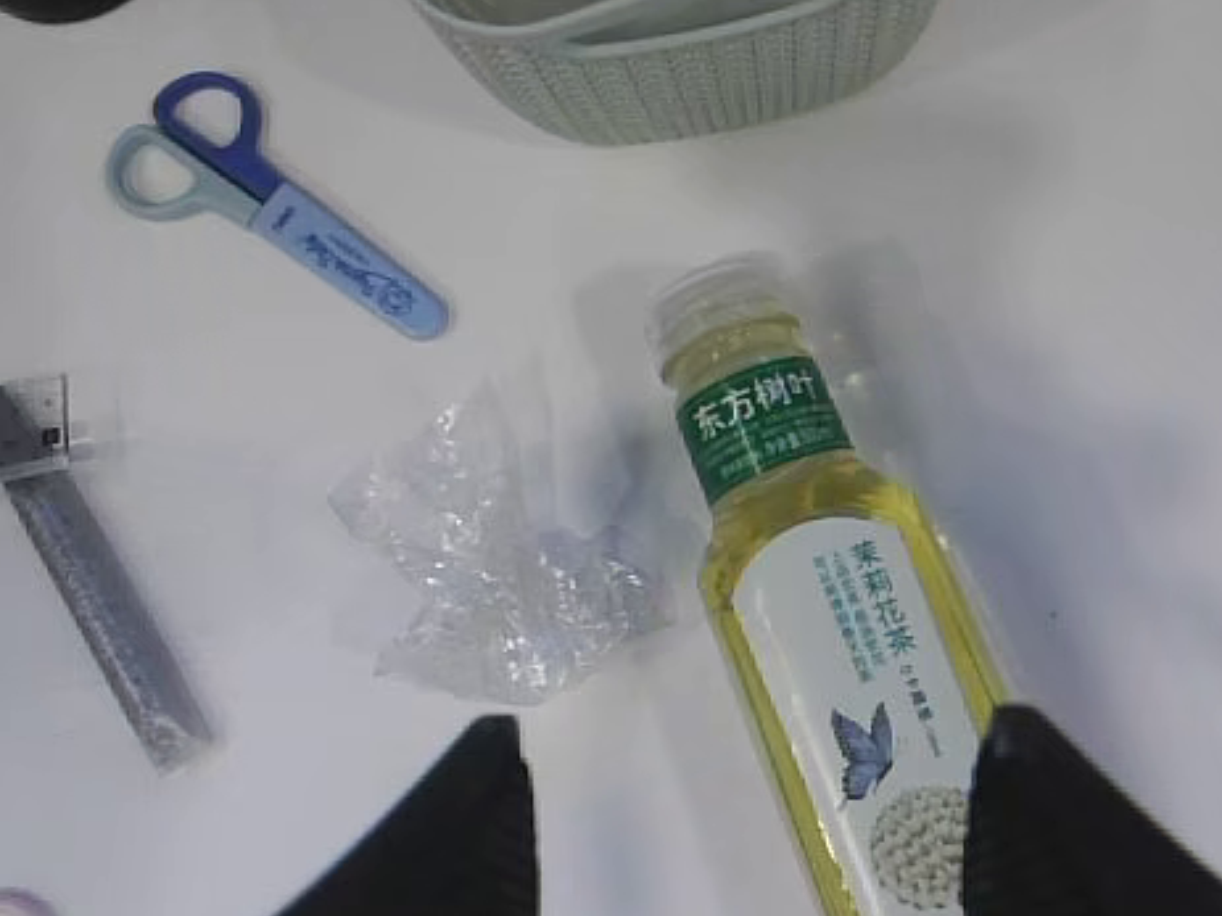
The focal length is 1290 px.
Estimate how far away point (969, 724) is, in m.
0.295
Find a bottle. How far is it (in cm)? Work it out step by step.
Pixel: (851, 642)
Opposite edges: (747, 710), (977, 623)
Size in pixels = sqrt((977 - 747)^2 + (710 - 623)^2) = 246 px
True size: about 5.9 cm
Distance = focal length * true size / size in pixels = 1290 * 5.9 / 246 = 30.9 cm
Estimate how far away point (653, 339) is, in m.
0.343
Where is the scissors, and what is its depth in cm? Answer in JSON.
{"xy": [236, 183], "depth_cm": 40.4}
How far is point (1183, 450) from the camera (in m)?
0.364
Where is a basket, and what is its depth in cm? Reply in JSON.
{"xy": [624, 17], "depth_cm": 30.2}
